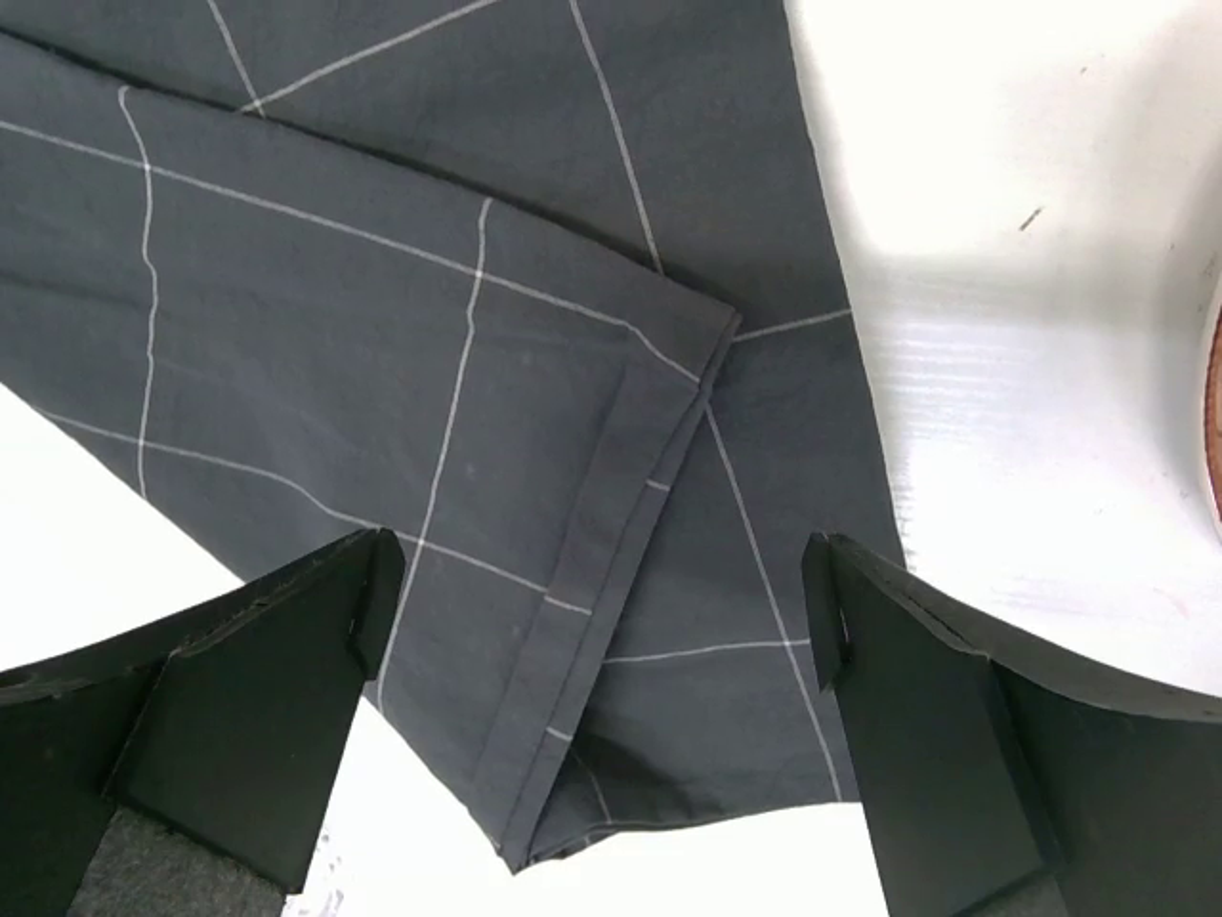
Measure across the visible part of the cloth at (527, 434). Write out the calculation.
Real size ≈ 25.4 cm
Opposite edges: (71, 434), (875, 434)
Apparent size = 875 - 71 = 804 px
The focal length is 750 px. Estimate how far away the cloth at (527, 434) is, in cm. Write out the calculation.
Distance from the camera = focal length · real size / apparent size = 750 · 25.4 / 804 = 23.7 cm
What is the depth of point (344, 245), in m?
0.207
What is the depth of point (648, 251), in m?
0.200
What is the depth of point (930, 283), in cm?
19.4
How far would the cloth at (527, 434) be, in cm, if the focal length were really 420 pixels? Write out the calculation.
Distance from the camera = focal length · real size / apparent size = 420 · 25.4 / 804 = 13.3 cm
